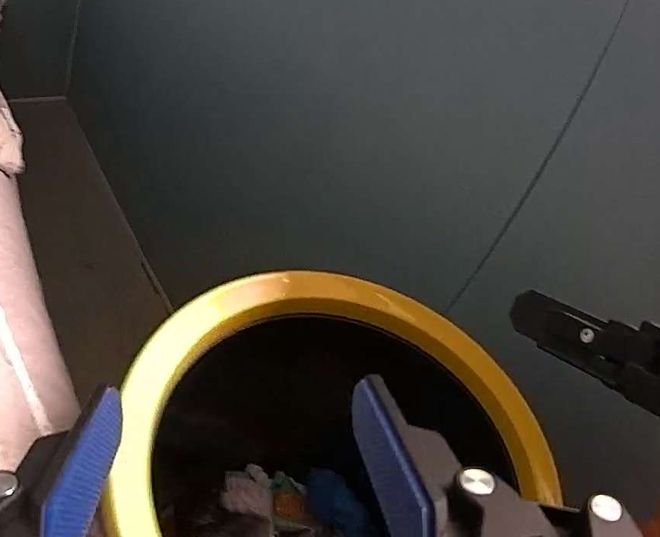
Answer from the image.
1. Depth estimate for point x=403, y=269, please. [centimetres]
~49.1 centimetres
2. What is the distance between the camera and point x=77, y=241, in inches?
~38.7 inches
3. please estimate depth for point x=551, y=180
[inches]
~14.0 inches
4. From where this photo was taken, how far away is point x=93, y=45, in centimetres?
~115.9 centimetres
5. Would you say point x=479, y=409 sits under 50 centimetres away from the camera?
yes
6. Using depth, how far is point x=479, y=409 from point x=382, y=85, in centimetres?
~32.8 centimetres
